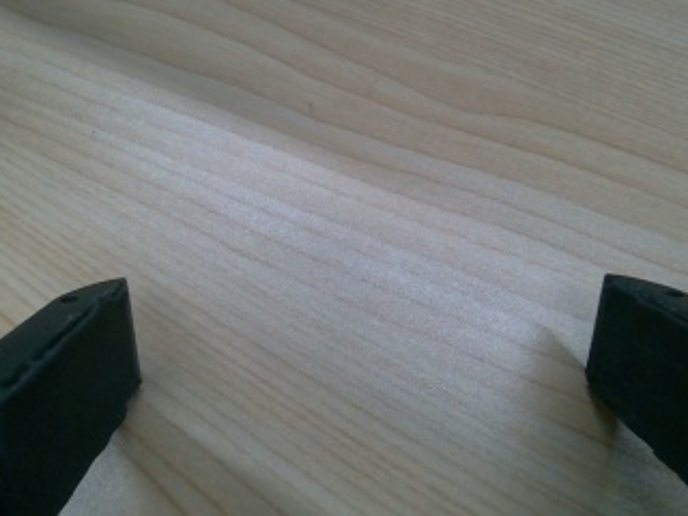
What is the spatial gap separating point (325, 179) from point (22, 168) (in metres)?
0.08

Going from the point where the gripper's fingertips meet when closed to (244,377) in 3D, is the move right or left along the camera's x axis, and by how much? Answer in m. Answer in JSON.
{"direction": "left", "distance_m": 0.024}

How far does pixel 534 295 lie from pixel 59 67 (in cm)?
14.4

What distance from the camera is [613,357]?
8.0 cm

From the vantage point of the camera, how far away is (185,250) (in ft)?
0.35

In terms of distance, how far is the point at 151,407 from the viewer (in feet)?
0.30

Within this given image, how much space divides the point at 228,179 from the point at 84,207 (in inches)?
1.41

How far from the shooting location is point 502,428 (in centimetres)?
9.4

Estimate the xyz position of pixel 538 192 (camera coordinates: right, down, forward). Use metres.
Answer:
(0.049, -0.017, 0.120)

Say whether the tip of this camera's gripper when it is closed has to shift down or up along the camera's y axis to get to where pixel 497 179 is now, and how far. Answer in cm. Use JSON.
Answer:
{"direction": "up", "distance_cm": 2.6}

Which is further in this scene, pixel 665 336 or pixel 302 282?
pixel 302 282

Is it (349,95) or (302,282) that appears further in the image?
(349,95)

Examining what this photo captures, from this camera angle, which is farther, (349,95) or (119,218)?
(349,95)

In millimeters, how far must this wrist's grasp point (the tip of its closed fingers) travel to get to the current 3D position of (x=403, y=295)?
12

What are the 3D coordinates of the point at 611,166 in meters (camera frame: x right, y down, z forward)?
(0.070, -0.024, 0.124)

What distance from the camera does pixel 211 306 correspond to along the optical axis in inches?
4.02

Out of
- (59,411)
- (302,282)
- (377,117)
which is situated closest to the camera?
(59,411)

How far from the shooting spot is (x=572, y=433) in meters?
0.09

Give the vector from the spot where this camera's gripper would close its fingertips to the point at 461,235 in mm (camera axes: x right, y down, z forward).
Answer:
(24, -12, 1)

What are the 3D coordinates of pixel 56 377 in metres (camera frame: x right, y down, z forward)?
(-0.037, 0.016, 0.059)

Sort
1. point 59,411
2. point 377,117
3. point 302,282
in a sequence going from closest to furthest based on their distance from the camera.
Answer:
point 59,411, point 302,282, point 377,117

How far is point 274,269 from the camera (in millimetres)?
107

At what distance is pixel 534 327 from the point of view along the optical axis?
103 millimetres

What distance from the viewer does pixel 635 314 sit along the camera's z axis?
0.245 ft

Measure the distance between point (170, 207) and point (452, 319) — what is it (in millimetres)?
72

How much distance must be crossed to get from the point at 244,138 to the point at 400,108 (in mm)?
44
